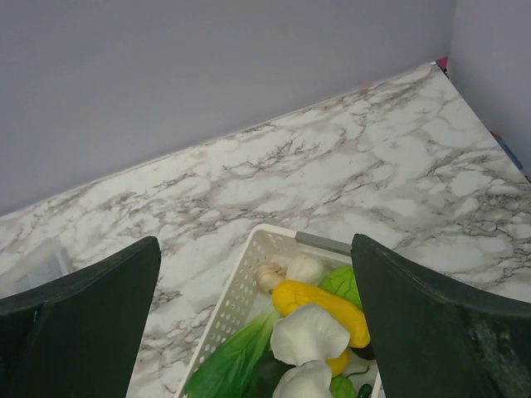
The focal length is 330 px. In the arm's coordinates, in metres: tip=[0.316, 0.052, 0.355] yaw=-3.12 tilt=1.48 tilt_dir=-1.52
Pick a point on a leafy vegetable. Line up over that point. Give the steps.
Leafy vegetable: at (232, 365)
Where the gripper would land: (331, 341)
Offset right in the image ≈ -0.124 m
Offset up in the image ≈ -0.010 m
Image right, in the arm's axes = (cos(yaw), sin(yaw)) = (cos(-3.12), sin(-3.12)) = (-1.000, -0.022)
Image up, in the arm's axes = (-sin(yaw), cos(yaw)) = (0.022, -1.000)
Move = offset right × image right + offset up × image up = -0.124 × (-1.000, -0.022) + (-0.010) × (0.022, -1.000) = (0.124, 0.013) m
New position = tip + move = (0.316, 0.052) + (0.124, 0.013) = (0.440, 0.065) m
Distance to move = √(0.124² + 0.013²) = 0.125 m
Lined up to begin with (within 0.02 m)? 0.125 ≥ 0.02, so no
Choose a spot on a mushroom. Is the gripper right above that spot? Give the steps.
Mushroom: at (309, 332)
Where the gripper would land: (331, 341)
Offset right in the image ≈ -0.021 m
Offset up in the image ≈ 0.009 m
Image right, in the arm's axes = (cos(yaw), sin(yaw)) = (cos(-3.12), sin(-3.12)) = (-1.000, -0.022)
Image up, in the arm's axes = (-sin(yaw), cos(yaw)) = (0.022, -1.000)
Move = offset right × image right + offset up × image up = -0.021 × (-1.000, -0.022) + 0.009 × (0.022, -1.000) = (0.021, -0.009) m
New position = tip + move = (0.316, 0.052) + (0.021, -0.009) = (0.337, 0.043) m
Distance to move = √(0.021² + (-0.009)²) = 0.023 m
Lined up (within 0.02 m)? 0.023 ≥ 0.02, so no
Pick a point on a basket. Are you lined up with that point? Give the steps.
Basket: at (236, 298)
Where the gripper would land: (331, 341)
Offset right in the image ≈ -0.132 m
Offset up in the image ≈ 0.077 m
Image right, in the arm's axes = (cos(yaw), sin(yaw)) = (cos(-3.12), sin(-3.12)) = (-1.000, -0.022)
Image up, in the arm's axes = (-sin(yaw), cos(yaw)) = (0.022, -1.000)
Move = offset right × image right + offset up × image up = -0.132 × (-1.000, -0.022) + 0.077 × (0.022, -1.000) = (0.134, -0.074) m
New position = tip + move = (0.316, 0.052) + (0.134, -0.074) = (0.450, -0.022) m
Distance to move = √(0.134² + (-0.074)²) = 0.153 m
Lined up (within 0.02 m)? 0.153 ≥ 0.02, so no
